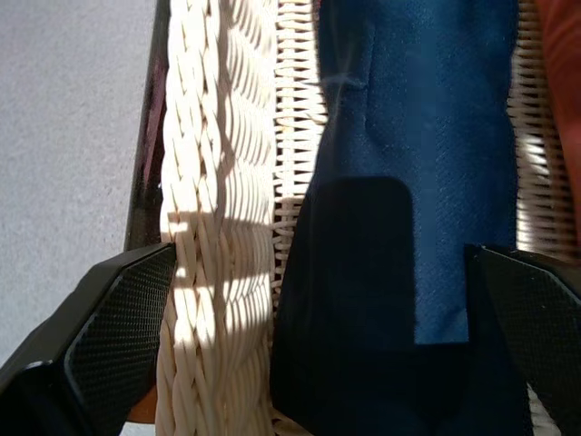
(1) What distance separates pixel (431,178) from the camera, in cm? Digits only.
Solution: 14.9
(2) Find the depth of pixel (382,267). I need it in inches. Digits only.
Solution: 5.8
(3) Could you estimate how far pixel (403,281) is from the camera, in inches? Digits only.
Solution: 5.7
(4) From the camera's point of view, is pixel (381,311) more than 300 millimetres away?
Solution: No
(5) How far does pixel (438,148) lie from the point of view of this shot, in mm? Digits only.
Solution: 151
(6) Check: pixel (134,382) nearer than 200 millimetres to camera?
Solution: Yes
